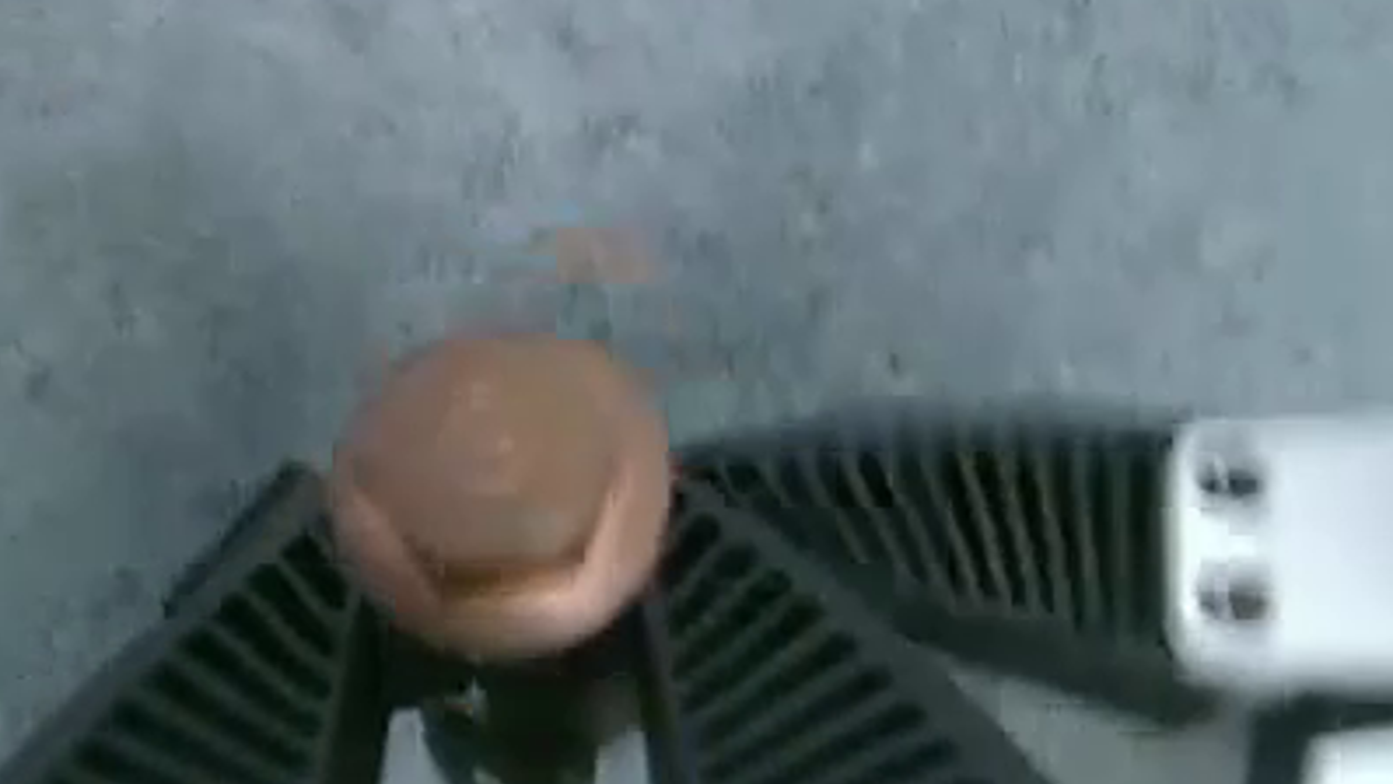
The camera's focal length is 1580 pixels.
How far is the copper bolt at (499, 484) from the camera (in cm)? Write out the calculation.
Physical span ≈ 2.2 cm
Endpoints: (492, 660), (506, 335)
Span in the image = √((506 − 492)² + (660 − 335)²) = 325 px
Depth = focal length × physical span ÷ span in the image = 1580 × 2.2 ÷ 325 = 10.7 cm
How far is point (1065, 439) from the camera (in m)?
0.145
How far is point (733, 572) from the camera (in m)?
0.111
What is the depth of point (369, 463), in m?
0.108
